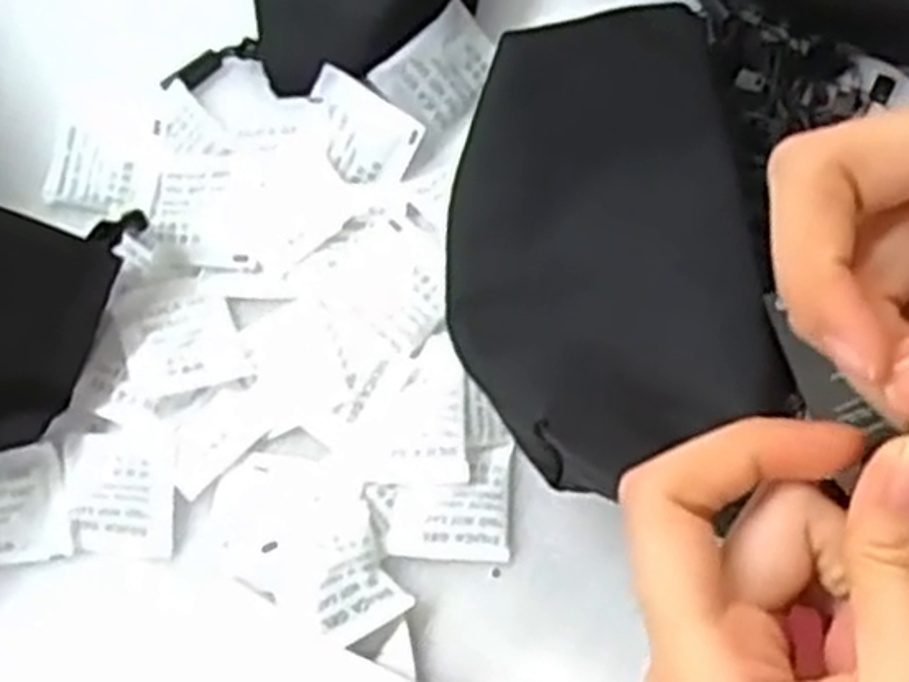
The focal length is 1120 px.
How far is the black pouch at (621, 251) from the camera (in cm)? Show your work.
Edge pixels: (512, 30), (611, 497)
Real span ≈ 15.1 cm
Apparent span = sqrt((611 - 512)^2 + (497 - 30)^2) = 477 px
Depth = focal length * real span / apparent span = 1120 * 15.1 / 477 = 35.5 cm
